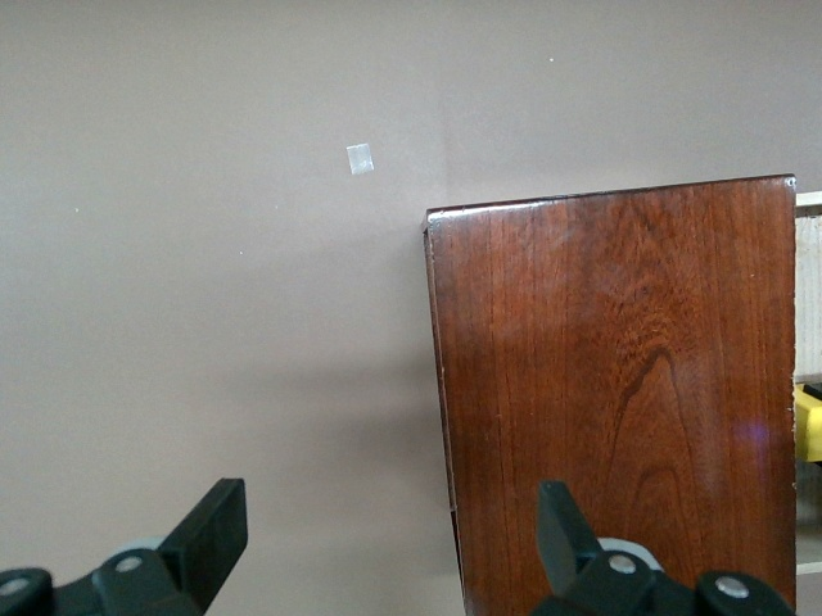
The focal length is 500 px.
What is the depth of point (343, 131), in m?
0.529
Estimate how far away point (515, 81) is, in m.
0.525
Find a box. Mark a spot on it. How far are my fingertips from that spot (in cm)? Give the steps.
Where the fingertips would meet: pixel (383, 501), depth ≈ 16.4 cm
Box: pixel (618, 385), depth ≈ 35.5 cm
Forward = object depth - fingertip depth = 35.5 - 16.4 = 19.1 cm
Right of the fingertips ≈ 15.6 cm
Down from the fingertips ≈ -1.1 cm
Distance = √(forward² + right² + down²) = √(19.1² + 15.6² + (-1.1)²) = 24.7 cm
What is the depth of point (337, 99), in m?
0.524
